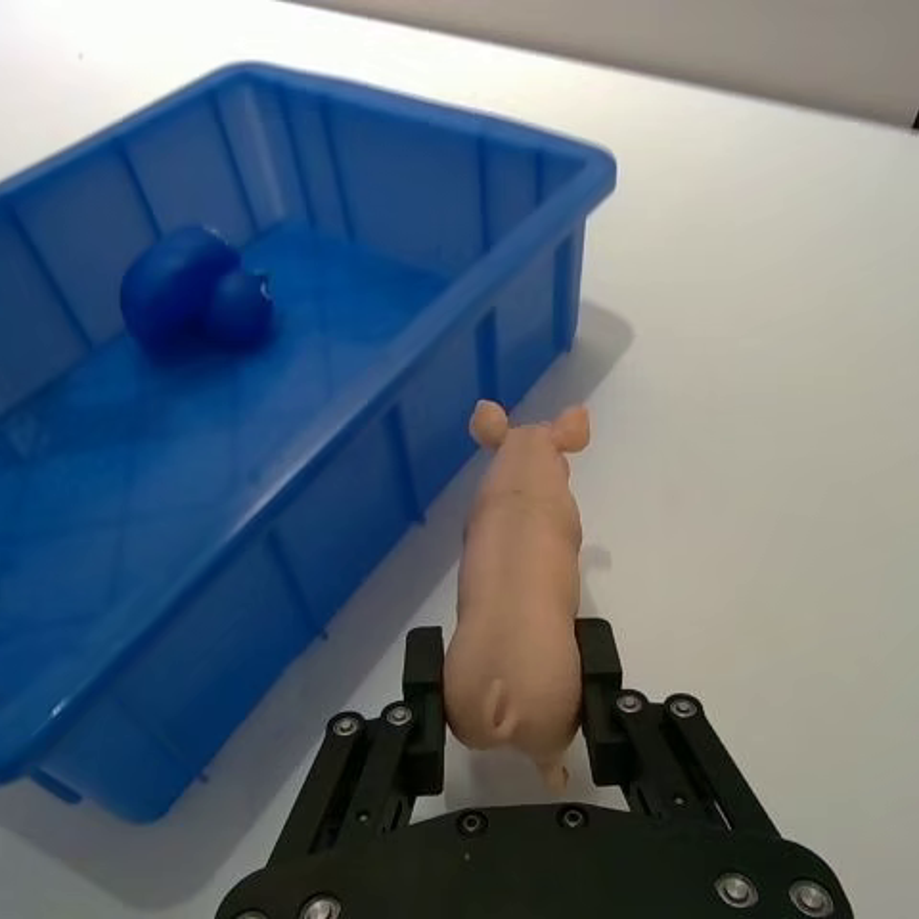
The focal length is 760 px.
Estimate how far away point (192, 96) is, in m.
0.292
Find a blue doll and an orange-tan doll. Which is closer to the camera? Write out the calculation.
Blue doll: pixel (194, 291), depth ~ 28.1 cm
Orange-tan doll: pixel (519, 556), depth ~ 16.9 cm
Compare the depths: 16.9 < 28.1
Answer: orange-tan doll
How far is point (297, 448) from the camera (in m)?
0.169
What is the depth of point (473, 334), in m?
0.217
